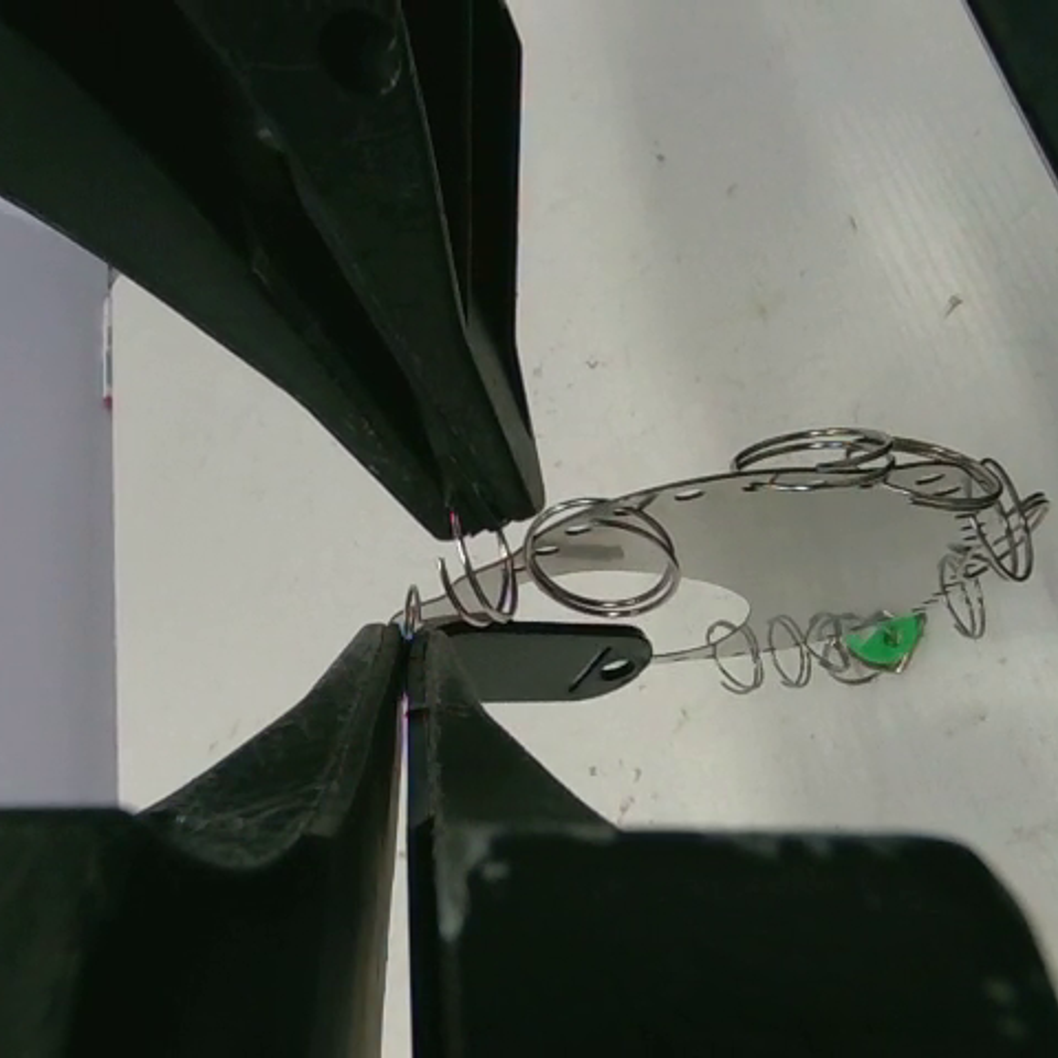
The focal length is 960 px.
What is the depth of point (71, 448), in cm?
88.5
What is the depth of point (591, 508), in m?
0.154
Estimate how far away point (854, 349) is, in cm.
32.1
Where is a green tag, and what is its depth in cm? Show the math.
Pixel: (882, 655)
Edges: (858, 659), (923, 632)
Size in the image = √((923 − 858)² + (659 − 632)²) = 70 px
Physical size ≈ 2.1 cm
Depth = focal length × physical size ÷ size in the image = 960 × 2.1 ÷ 70 = 28.8 cm
